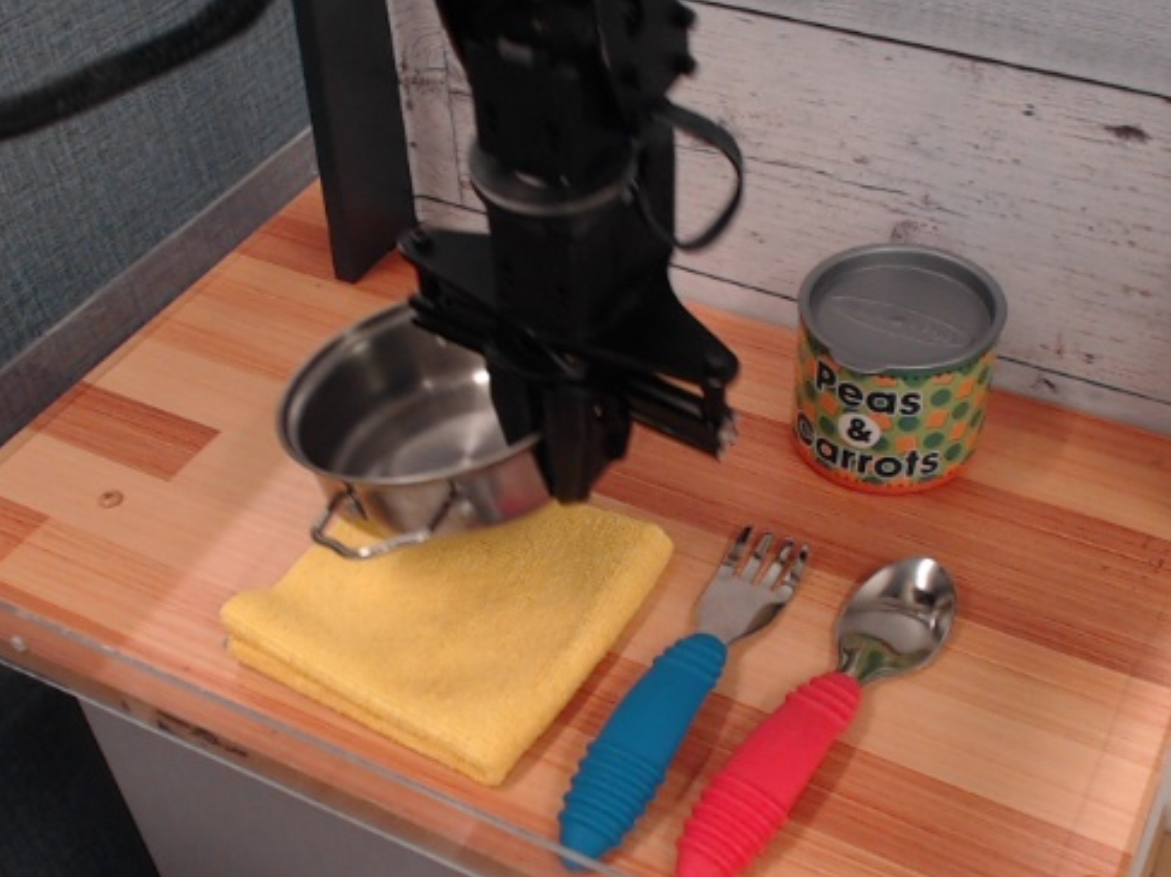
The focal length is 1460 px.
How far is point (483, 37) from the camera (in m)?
0.318
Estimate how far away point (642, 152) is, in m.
0.355
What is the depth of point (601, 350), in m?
0.371
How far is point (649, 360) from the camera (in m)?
0.367
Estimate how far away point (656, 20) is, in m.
0.318
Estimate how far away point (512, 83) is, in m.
0.321
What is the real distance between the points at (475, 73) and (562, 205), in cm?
3.4
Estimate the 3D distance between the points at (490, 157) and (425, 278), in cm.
7.0
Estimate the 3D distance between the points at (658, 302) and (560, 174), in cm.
5.6
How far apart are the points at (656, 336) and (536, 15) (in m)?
0.085
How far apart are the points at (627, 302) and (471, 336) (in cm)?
5.2
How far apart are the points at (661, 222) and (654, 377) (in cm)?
4.0
